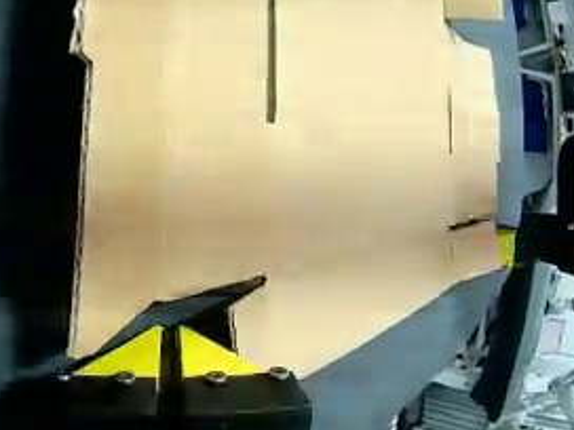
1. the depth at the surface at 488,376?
1288 mm
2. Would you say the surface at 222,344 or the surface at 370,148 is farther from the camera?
the surface at 370,148
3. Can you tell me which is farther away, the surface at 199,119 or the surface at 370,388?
the surface at 370,388
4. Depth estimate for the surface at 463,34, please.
304 mm
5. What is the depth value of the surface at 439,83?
261 mm
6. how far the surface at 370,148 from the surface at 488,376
1394 mm
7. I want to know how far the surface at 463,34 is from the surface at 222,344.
292 mm
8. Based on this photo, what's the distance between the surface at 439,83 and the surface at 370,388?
182 mm
